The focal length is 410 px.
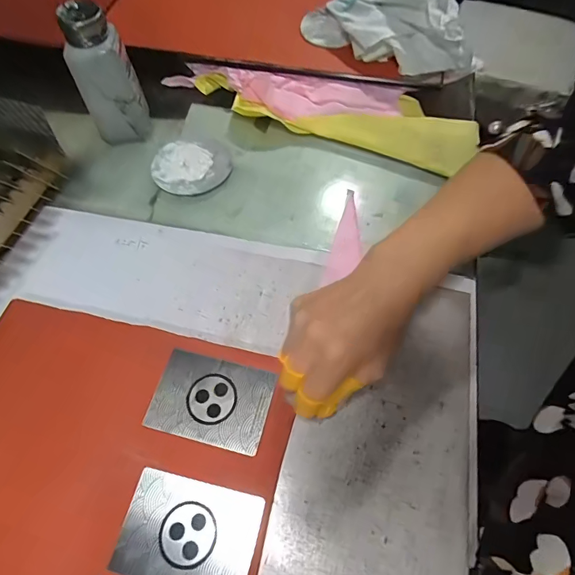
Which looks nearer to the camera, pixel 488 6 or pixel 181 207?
pixel 181 207

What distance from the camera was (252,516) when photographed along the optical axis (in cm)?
27.4

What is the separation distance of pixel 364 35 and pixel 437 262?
31.1 cm

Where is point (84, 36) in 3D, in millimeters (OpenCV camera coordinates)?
(-185, -230, 377)

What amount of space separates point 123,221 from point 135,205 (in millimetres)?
25

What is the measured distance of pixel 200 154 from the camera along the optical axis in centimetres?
45.4

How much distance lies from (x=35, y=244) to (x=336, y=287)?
0.30 m

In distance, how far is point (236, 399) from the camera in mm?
312

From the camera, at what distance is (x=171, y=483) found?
0.930ft

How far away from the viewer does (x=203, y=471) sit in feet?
0.94

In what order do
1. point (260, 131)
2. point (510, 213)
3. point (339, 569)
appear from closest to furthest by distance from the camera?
point (339, 569)
point (510, 213)
point (260, 131)

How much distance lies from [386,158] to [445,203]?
0.16m

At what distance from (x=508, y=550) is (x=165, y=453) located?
215 millimetres

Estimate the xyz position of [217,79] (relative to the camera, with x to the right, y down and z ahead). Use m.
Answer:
(-0.086, -0.254, 0.503)

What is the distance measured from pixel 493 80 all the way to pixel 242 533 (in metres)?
0.94

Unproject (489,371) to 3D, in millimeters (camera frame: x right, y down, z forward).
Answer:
(257, 107, 525)

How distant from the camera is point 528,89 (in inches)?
34.55

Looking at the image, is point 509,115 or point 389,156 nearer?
point 389,156

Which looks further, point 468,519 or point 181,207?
point 181,207

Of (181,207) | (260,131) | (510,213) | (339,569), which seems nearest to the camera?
(339,569)

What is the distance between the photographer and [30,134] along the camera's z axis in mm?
377

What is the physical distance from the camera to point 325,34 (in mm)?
500

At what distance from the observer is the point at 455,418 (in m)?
0.31
